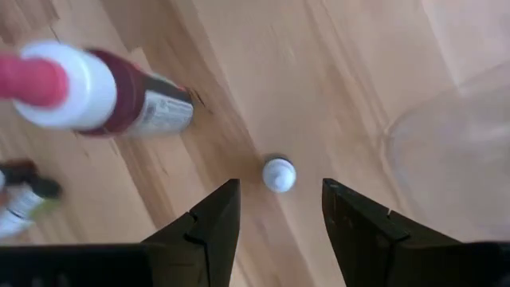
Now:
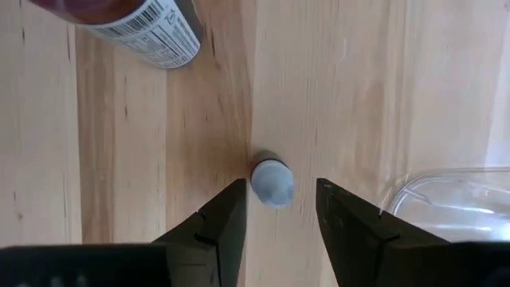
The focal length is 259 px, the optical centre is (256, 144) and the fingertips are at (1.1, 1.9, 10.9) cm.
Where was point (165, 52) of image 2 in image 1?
[170, 122]
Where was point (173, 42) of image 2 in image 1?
[172, 115]
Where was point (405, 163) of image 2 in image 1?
[383, 113]
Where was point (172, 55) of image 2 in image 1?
[176, 121]
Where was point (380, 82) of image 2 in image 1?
[332, 64]
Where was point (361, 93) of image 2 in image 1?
[320, 76]
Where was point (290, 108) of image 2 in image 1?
[274, 116]
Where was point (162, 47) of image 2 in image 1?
[167, 121]
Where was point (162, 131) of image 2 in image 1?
[193, 172]
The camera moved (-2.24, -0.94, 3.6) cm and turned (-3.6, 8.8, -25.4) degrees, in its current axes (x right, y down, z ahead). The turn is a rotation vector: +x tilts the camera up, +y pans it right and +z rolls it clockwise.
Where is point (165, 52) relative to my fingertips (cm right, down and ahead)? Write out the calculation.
Same point in image 1: (170, 122)
Lens distortion: small
Corrected for the turn = (170, 122) rotated by (3.6, -8.8, 25.4) degrees = (146, 58)
Shift in x = 146 - 165 = -19 px
Pixels from centre = 146 - 256 = -110 px
Depth = (focal length * move right - pixels from centre * move ahead) / shift = (259 * (-2.24) - (-110) * 3.6) / (-19) = (-580.16 - (-396)) / (-19) = -184.16 / (-19) = 9.7 cm
Right of the camera = (x - centre x) * depth / focal length = (165 - 256) * 9.7 / 259 = -3.4 cm
Down from the camera = (y - centre y) * depth / focal length = (52 - 144) * 9.7 / 259 = -3.4 cm
Offset = (right, down, depth) - fingertips = (-3.4, -3.4, 9.7) - (1.1, 1.9, 10.9) = (-4.5, -5.3, -1.2) cm
Between the fingers? no
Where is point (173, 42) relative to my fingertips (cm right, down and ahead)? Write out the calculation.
Same point in image 1: (172, 115)
Lens distortion: small
Corrected for the turn = (172, 115) rotated by (3.6, -8.8, 25.4) degrees = (152, 52)
Shift in x = 152 - 173 = -21 px
Pixels from centre = 152 - 256 = -104 px
Depth = (focal length * move right - pixels from centre * move ahead) / shift = (259 * (-2.24) - (-104) * 3.6) / (-21) = (-580.16 - (-374.4)) / (-21) = -205.76 / (-21) = 9.8 cm
Right of the camera = (x - centre x) * depth / focal length = (173 - 256) * 9.8 / 259 = -3.1 cm
Down from the camera = (y - centre y) * depth / focal length = (42 - 144) * 9.8 / 259 = -3.9 cm
Offset = (right, down, depth) - fingertips = (-3.1, -3.9, 9.8) - (1.1, 1.9, 10.9) = (-4.2, -5.8, -1.1) cm
Between the fingers? no
